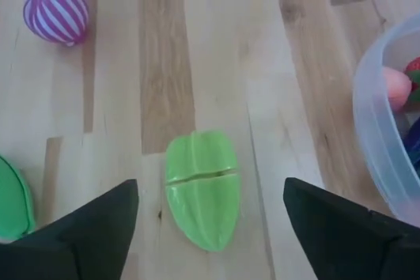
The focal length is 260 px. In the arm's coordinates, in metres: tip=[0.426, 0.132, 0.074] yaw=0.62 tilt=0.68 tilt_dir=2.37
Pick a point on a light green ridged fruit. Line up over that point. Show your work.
Light green ridged fruit: at (203, 171)
Spot straight below the gripper: (216, 199)
Error right in the image: about -0.008 m
Error up in the image: about 0.017 m
Image right, in the arm's axes = (cos(yaw), sin(yaw)) = (cos(0.62), sin(0.62)) = (0.814, 0.581)
Image up, in the arm's axes = (-sin(yaw), cos(yaw)) = (-0.581, 0.814)
Move = error right * image right + error up * image up = -0.008 * (0.814, 0.581) + 0.017 * (-0.581, 0.814) = (-0.016, 0.009) m
New position = tip + move = (0.426, 0.132) + (-0.016, 0.009) = (0.410, 0.141) m
Distance to move = sqrt((-0.016)^2 + 0.009^2) = 0.018 m
Already lined up (within 0.02 m)? 0.018 < 0.02, so yes
